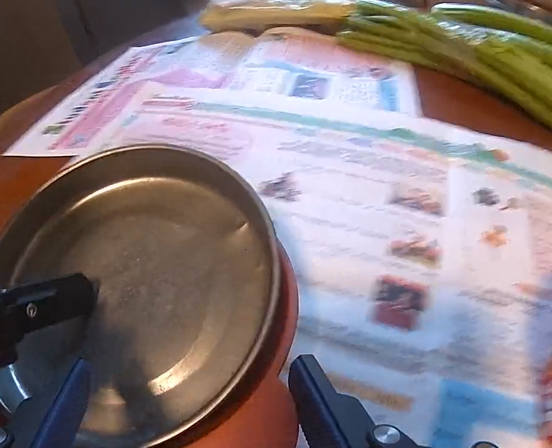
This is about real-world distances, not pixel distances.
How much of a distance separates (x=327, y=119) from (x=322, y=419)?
0.227 meters

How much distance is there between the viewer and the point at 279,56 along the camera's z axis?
1.180 feet

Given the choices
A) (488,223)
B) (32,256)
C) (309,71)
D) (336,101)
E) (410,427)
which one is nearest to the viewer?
(410,427)

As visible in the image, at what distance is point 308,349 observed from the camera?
149 millimetres

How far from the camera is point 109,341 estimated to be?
127mm

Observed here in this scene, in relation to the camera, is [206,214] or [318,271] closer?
[206,214]

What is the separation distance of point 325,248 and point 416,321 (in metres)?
0.059

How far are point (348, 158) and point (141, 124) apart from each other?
170mm

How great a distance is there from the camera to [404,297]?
163 mm

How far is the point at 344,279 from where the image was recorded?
17.3 centimetres

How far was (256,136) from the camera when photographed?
10.25 inches

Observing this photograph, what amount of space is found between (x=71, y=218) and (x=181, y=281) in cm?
6.9

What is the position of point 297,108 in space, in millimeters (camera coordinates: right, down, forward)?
(20, -91, 285)

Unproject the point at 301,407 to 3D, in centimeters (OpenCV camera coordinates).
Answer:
(0.9, 5.2, 9.9)

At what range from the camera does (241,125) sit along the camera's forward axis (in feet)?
0.889

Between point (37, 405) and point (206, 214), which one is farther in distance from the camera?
point (206, 214)

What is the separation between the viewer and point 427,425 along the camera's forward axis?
0.398 ft

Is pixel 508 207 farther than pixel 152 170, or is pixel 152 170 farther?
pixel 508 207

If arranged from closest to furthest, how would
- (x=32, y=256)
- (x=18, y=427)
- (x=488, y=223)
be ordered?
1. (x=18, y=427)
2. (x=32, y=256)
3. (x=488, y=223)

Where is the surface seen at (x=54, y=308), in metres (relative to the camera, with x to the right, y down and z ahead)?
(-0.076, 0.029, 0.109)

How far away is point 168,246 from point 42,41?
0.841m

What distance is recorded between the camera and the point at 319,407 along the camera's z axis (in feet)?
0.285

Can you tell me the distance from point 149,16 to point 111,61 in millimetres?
696
